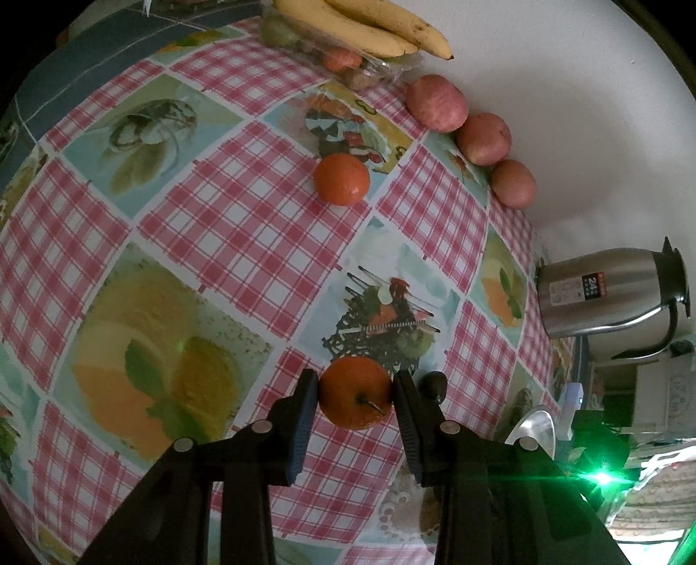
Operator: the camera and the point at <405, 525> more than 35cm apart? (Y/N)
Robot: N.
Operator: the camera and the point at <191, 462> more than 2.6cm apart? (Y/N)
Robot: Y.
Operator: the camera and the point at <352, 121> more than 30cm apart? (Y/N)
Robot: N.
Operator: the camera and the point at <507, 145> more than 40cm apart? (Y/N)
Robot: N.
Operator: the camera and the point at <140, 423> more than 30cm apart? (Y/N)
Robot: N.
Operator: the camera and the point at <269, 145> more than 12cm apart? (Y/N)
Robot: Y.
